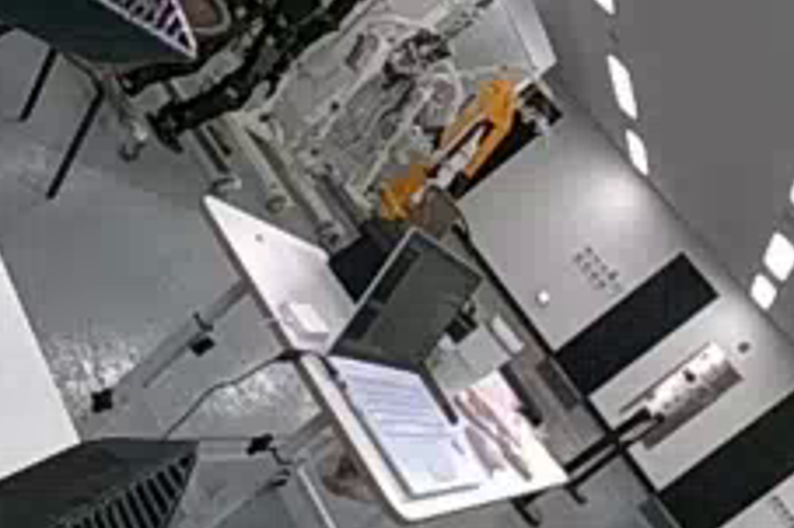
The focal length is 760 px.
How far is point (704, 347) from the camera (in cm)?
853.4
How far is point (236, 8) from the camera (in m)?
3.237
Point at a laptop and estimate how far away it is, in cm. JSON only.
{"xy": [421, 288], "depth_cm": 125.1}
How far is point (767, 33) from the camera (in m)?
4.206
